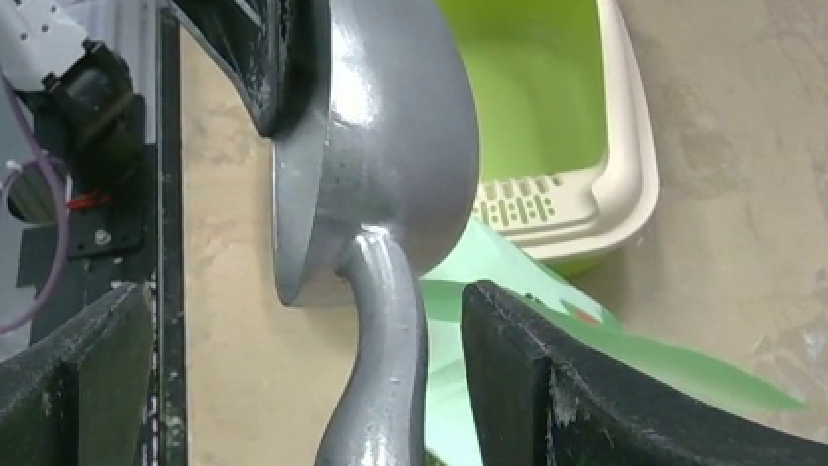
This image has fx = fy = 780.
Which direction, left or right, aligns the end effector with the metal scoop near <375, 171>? right
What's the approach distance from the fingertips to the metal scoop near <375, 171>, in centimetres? approximately 2.5 centimeters
